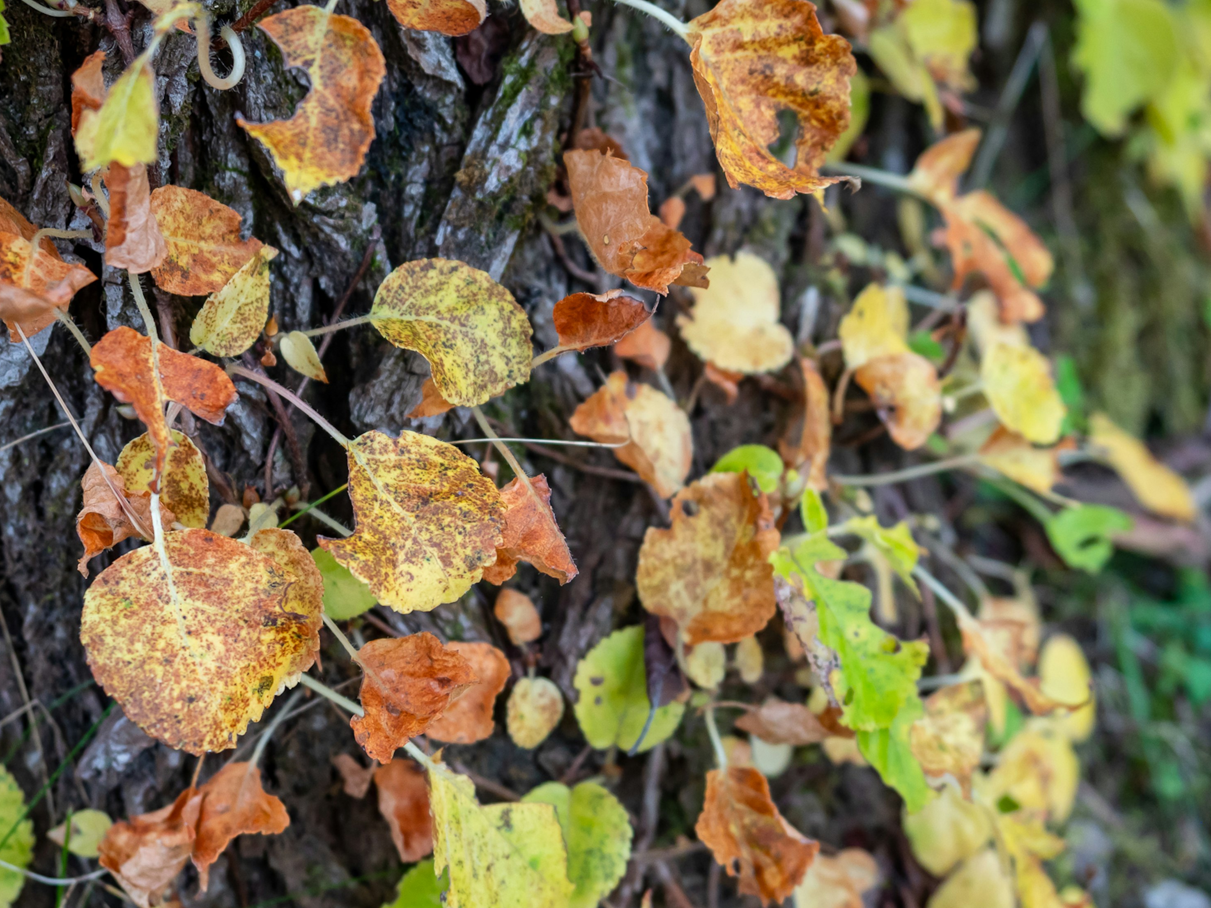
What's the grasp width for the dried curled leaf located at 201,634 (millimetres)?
From the image, the width of the dried curled leaf located at 201,634 is estimated at 40 millimetres.
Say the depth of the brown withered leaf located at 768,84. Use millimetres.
The brown withered leaf located at 768,84 sits 219 millimetres from the camera.
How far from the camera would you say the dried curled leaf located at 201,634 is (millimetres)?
From where the picture was taken, the dried curled leaf located at 201,634 is about 199 millimetres away.
